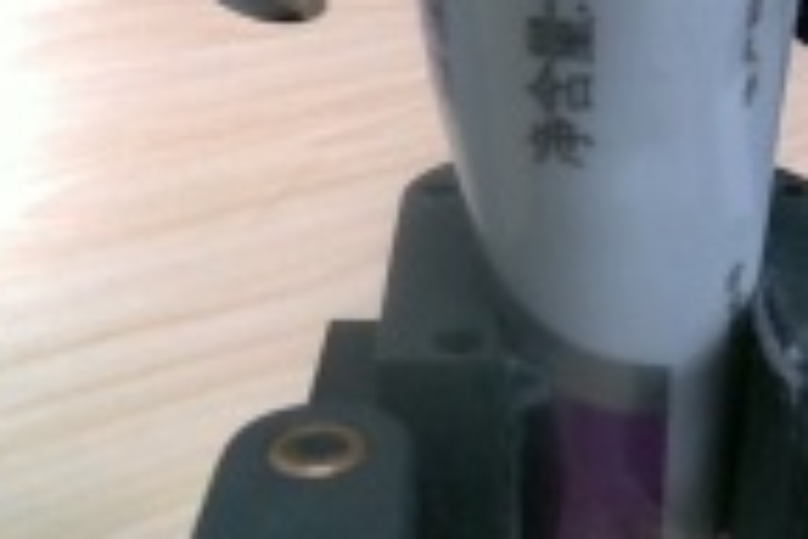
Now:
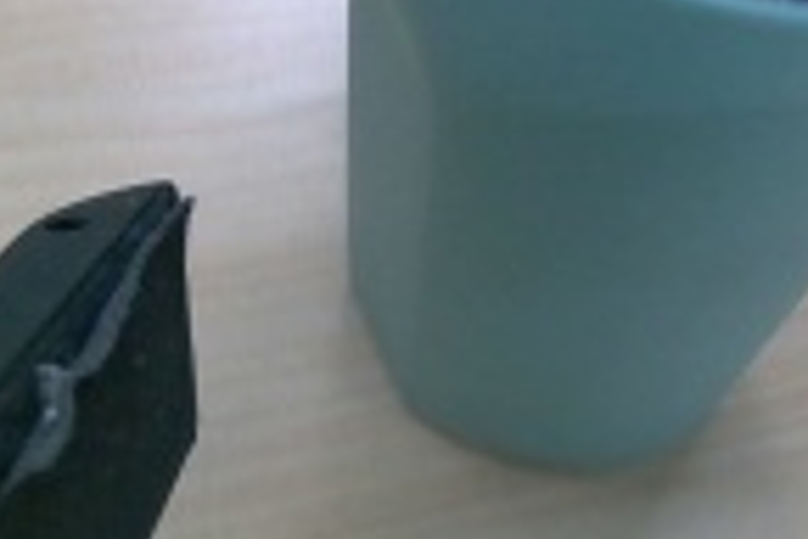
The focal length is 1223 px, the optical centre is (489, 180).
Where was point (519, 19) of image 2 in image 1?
out of view
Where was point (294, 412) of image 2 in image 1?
out of view
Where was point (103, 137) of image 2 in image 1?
out of view
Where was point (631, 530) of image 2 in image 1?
out of view
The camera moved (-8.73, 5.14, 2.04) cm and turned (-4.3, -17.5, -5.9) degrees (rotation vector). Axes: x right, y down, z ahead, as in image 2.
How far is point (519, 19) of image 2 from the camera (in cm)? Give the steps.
In image 1: out of view, so can't triangulate
Depth ≈ 13.3 cm
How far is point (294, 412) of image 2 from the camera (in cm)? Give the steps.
In image 1: out of view, so can't triangulate
Depth ≈ 19.6 cm
